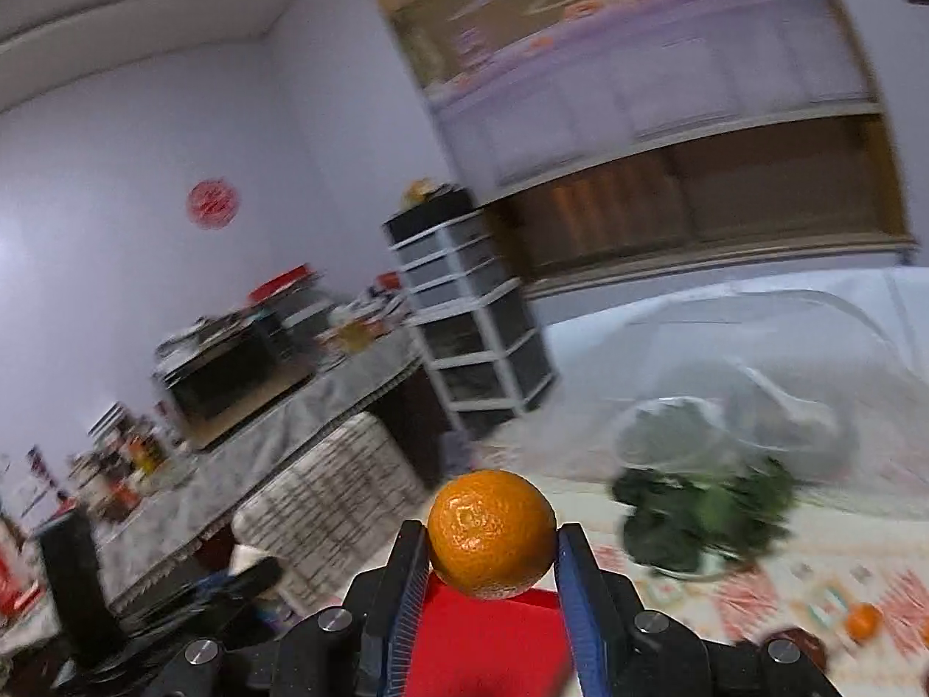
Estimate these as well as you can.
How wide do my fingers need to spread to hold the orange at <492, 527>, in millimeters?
~33mm
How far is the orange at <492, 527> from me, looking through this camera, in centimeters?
~10.8cm
